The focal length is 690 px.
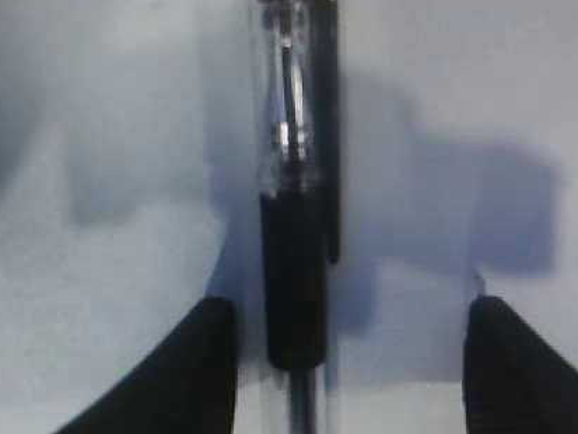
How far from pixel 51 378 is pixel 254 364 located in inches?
1.34

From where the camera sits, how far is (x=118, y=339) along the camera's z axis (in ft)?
0.395

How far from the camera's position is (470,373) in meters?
0.113

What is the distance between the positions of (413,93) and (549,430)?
52 millimetres

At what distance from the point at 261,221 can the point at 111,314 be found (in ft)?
0.097

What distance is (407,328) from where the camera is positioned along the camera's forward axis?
0.395 ft

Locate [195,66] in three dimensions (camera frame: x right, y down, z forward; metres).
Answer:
(-0.014, -0.023, 0.104)

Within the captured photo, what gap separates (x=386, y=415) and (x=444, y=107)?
0.057 meters

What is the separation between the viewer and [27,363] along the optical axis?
0.122 metres

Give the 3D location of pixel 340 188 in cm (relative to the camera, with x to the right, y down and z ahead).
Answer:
(0.8, -0.5, 11.0)

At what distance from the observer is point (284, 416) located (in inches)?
4.97

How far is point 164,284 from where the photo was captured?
0.117 m

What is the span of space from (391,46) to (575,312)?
0.189 ft

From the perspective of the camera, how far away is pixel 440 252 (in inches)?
4.54

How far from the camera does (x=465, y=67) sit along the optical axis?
10.4 centimetres

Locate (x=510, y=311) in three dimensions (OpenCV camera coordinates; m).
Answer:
(0.036, 0.015, 0.111)

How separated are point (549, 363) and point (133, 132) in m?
0.069

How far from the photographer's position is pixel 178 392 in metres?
0.090
